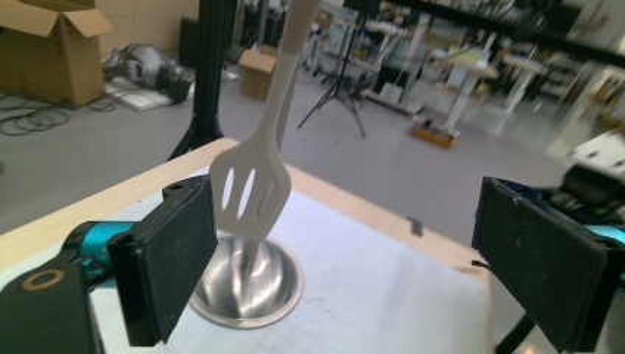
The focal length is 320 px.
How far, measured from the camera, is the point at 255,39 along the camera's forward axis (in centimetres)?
344.7

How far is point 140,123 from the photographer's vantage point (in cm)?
192.4

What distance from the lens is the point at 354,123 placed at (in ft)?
9.763

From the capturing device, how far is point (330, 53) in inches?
173.52

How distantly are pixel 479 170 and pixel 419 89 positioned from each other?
183.7 centimetres

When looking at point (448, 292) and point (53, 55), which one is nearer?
point (448, 292)

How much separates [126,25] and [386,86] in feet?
8.638

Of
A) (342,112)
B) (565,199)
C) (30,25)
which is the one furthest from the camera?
(342,112)

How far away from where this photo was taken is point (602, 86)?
3.709 meters

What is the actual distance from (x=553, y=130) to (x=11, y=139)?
16.935 ft

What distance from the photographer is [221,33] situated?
125.7 centimetres

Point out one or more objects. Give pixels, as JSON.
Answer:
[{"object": "spatula", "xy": [251, 189]}]

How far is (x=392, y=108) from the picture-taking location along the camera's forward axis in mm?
3756

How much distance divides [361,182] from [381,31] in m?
2.918

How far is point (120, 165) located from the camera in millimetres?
1527

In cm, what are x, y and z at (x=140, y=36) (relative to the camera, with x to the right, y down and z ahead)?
(-141.7, -115.9, 261.5)

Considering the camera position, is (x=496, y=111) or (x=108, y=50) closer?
(x=108, y=50)

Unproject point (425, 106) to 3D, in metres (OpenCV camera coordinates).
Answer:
(1.467, -0.914, 4.171)
